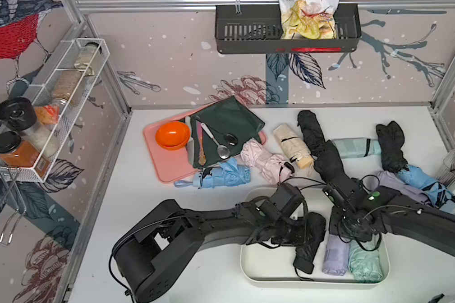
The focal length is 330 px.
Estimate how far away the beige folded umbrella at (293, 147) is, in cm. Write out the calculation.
Edges: (276, 126), (310, 168)
Physical size: about 18.3 cm
Size in pixels = sqrt((310 - 276)^2 + (168 - 126)^2) = 54 px
Distance = focal length * physical size / size in pixels = 330 * 18.3 / 54 = 111.8 cm
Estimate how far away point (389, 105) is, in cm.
125.7
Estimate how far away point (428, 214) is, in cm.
54.9
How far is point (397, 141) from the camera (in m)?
1.066
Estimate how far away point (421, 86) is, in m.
1.230
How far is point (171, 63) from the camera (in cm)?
114.4
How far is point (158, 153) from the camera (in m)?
1.087
